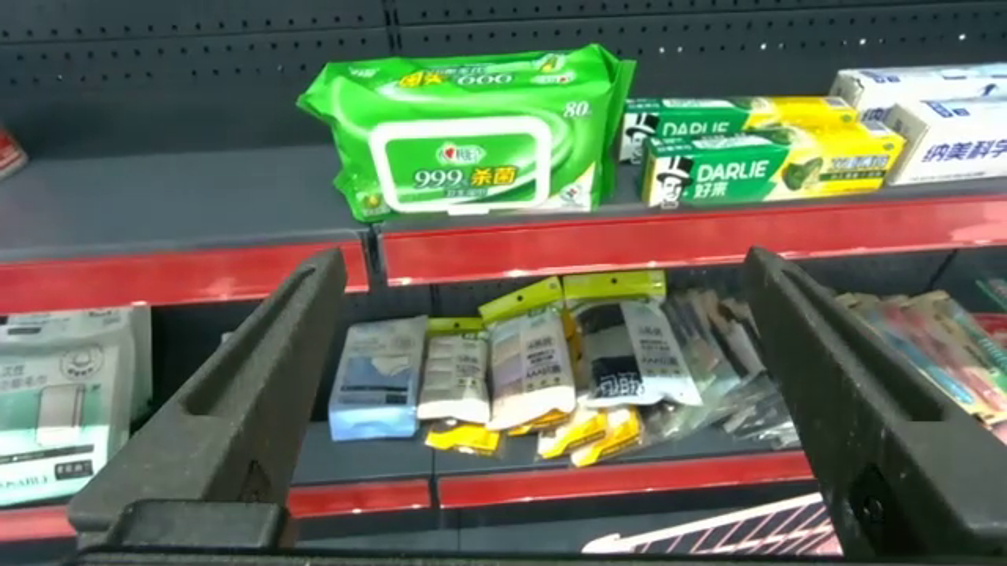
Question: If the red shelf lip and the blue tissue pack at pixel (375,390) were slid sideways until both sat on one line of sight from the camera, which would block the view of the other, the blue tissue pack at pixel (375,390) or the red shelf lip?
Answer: The red shelf lip

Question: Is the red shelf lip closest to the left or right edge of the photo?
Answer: Right

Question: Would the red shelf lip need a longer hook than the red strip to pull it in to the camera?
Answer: No

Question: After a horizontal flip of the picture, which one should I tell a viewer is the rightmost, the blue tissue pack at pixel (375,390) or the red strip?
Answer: The blue tissue pack

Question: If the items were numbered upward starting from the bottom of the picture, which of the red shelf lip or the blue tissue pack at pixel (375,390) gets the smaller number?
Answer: The blue tissue pack

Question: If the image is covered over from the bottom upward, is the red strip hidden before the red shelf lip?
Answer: Yes

